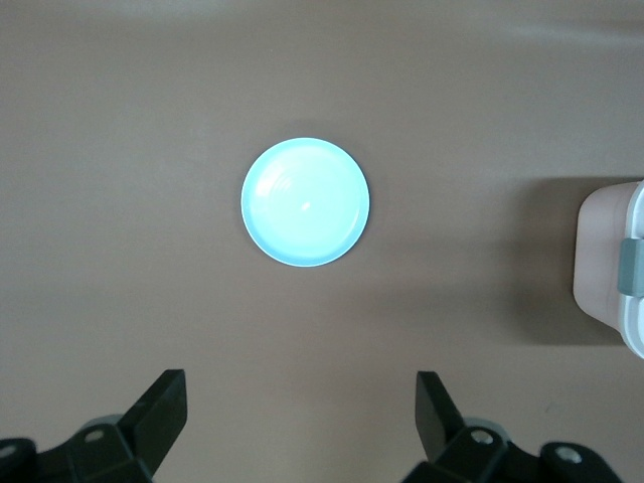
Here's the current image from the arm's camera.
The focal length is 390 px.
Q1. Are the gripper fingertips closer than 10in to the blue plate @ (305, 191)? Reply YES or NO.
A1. NO

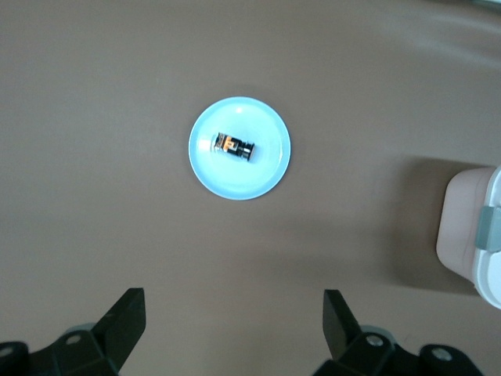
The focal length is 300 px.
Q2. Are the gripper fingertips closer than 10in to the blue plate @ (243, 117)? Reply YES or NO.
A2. NO

